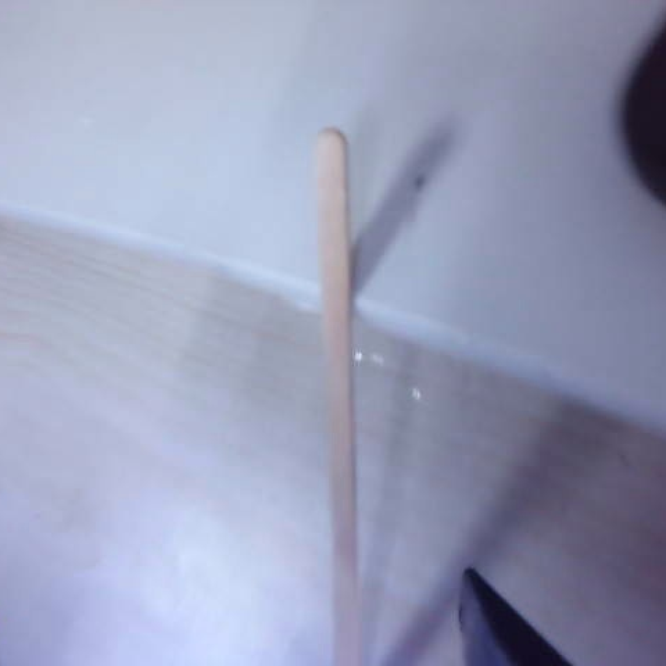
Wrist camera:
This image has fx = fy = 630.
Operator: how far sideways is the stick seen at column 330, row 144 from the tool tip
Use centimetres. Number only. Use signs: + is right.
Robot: 1.7
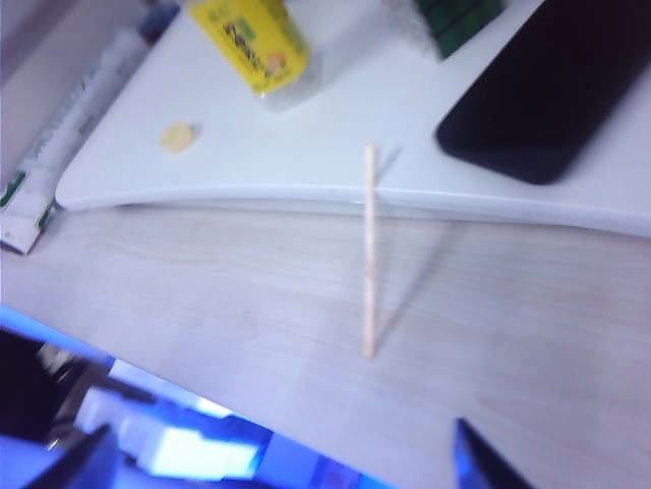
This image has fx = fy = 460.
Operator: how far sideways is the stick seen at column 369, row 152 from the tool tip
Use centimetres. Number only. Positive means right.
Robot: 3.0
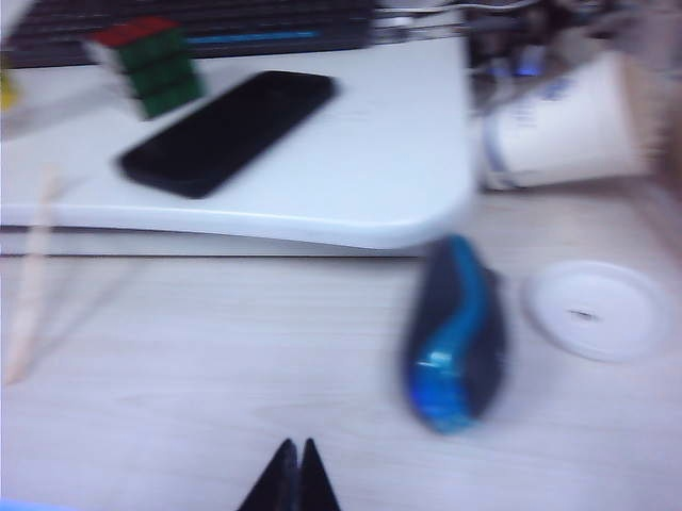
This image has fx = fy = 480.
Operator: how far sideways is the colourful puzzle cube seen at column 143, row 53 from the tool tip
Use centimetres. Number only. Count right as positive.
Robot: -15.0
